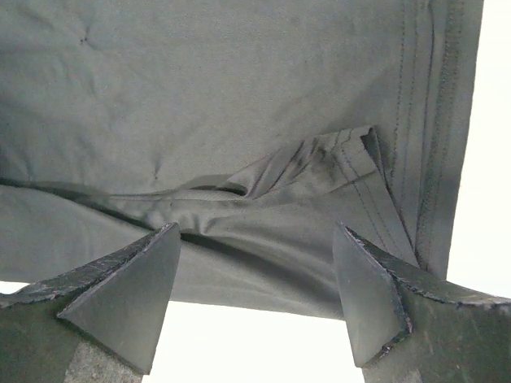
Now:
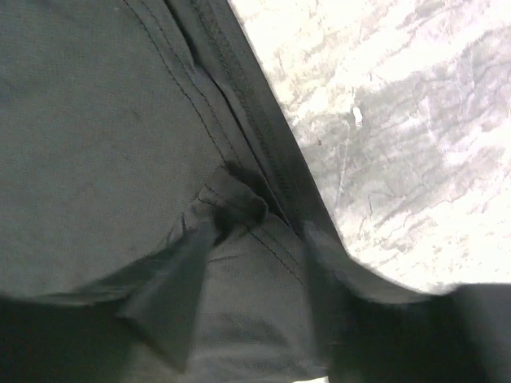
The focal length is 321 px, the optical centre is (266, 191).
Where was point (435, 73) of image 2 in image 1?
out of view
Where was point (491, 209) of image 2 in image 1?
out of view
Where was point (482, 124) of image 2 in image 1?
out of view
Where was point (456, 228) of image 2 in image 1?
out of view
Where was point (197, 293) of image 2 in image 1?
on the gripper
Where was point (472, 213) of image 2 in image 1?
out of view
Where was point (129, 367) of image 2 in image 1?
on the gripper
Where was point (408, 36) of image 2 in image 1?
out of view
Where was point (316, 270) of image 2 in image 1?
on the gripper
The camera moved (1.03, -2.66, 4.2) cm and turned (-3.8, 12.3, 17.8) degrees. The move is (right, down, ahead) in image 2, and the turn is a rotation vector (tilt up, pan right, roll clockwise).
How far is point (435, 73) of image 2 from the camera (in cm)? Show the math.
Match in image 1: out of view, so can't triangulate
Depth ≈ 14.1 cm
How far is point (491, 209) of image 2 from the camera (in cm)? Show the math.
Match in image 1: out of view, so can't triangulate
Depth ≈ 16.3 cm
